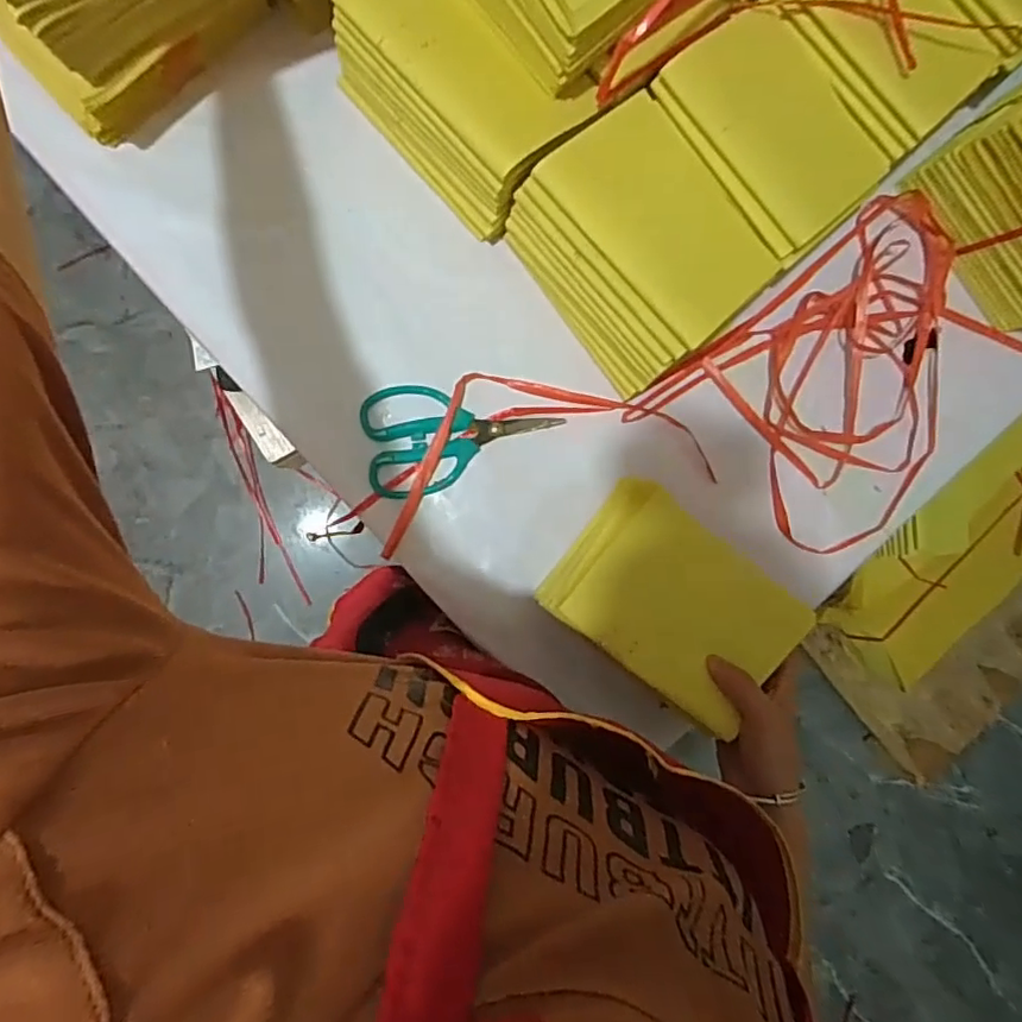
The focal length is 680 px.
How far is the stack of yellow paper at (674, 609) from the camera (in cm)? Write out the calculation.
Opposite edges: (582, 532), (771, 675)
Physical size across the view: about 16.9 cm
Size in the image = sqrt((771 - 582)^2 + (675 - 532)^2) = 237 px
Depth = focal length * physical size / size in the image = 680 * 16.9 / 237 = 48.5 cm
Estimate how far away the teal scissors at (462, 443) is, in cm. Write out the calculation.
Opposite edges: (377, 452), (562, 425)
Physical size across the view: about 14.6 cm
Size in the image = sqrt((562 - 377)^2 + (452 - 425)^2) = 187 px
Depth = focal length * physical size / size in the image = 680 * 14.6 / 187 = 53.1 cm
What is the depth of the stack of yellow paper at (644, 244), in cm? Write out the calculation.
Opposite edges: (558, 148), (704, 343)
Physical size across the view: about 17.8 cm
Size in the image = sqrt((704 - 558)^2 + (343 - 148)^2) = 244 px
Depth = focal length * physical size / size in the image = 680 * 17.8 / 244 = 49.6 cm
